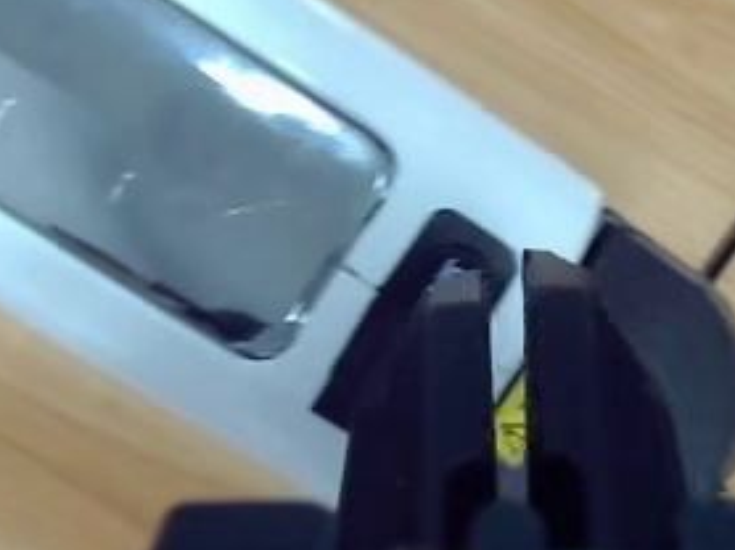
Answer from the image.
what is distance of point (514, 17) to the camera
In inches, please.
14.8 in
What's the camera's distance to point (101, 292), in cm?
16.4 cm
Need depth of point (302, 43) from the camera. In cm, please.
16.7 cm
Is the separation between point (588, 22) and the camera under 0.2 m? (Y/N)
N
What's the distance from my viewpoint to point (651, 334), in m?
0.200 m
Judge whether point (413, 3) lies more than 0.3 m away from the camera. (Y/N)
Y
